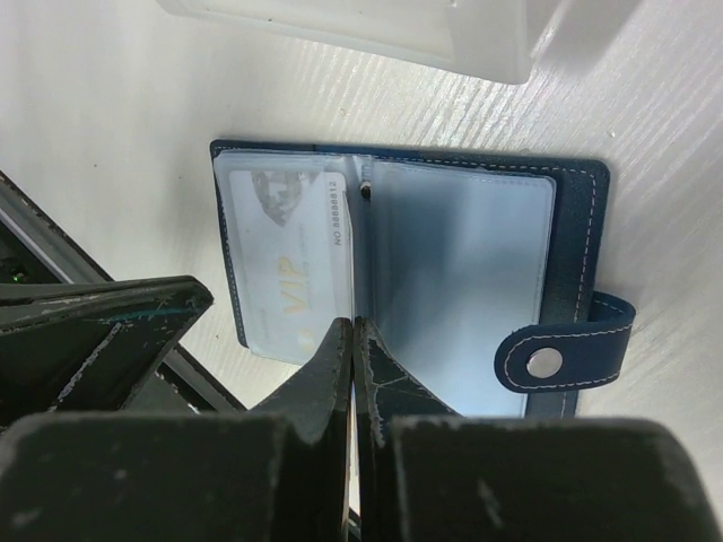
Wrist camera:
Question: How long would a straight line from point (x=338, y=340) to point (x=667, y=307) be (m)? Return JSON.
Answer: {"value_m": 0.097}

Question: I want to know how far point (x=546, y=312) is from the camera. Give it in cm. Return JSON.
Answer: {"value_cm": 15.2}

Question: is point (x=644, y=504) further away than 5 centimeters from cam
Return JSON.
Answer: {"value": false}

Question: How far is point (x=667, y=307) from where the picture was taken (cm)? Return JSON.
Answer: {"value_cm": 14.1}

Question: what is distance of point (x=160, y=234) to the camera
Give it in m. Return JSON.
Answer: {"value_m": 0.266}

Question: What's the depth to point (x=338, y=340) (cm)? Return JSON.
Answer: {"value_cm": 12.1}

